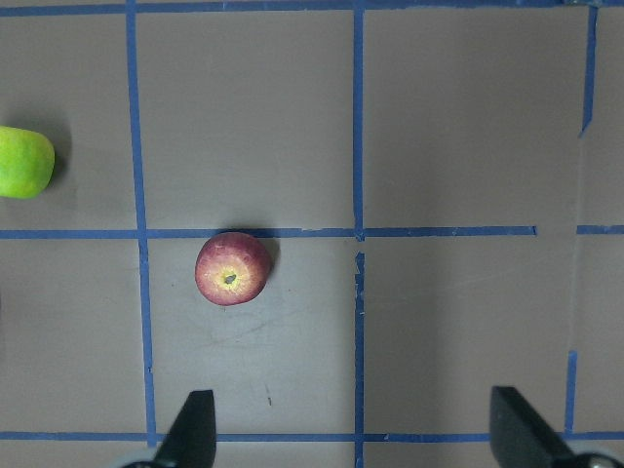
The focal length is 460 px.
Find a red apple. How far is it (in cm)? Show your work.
Position in the image: (231, 270)
Endpoints: (195, 269), (271, 269)
Size in the image = 271 − 195 = 76 px
Real size ≈ 7.5 cm
Depth = focal length × real size / size in the image = 460 × 7.5 / 76 = 45.4 cm
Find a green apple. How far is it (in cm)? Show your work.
Position in the image: (20, 163)
Endpoints: (28, 130), (28, 198)
Size in the image = 198 − 130 = 68 px
Real size ≈ 6.8 cm
Depth = focal length × real size / size in the image = 460 × 6.8 / 68 = 46.0 cm
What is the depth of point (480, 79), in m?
0.467
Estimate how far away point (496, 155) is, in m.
0.480
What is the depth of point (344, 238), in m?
0.496
